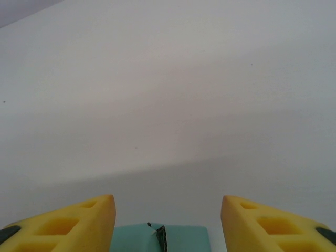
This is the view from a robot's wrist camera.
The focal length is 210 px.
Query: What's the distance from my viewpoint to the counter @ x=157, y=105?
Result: 25.9 centimetres
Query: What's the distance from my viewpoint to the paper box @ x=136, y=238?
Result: 18.8 centimetres
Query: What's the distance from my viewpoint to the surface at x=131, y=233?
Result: 19.4 centimetres
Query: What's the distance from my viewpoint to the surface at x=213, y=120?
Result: 22.3 centimetres
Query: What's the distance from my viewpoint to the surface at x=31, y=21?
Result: 51.7 centimetres
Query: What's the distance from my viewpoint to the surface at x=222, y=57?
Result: 25.4 centimetres
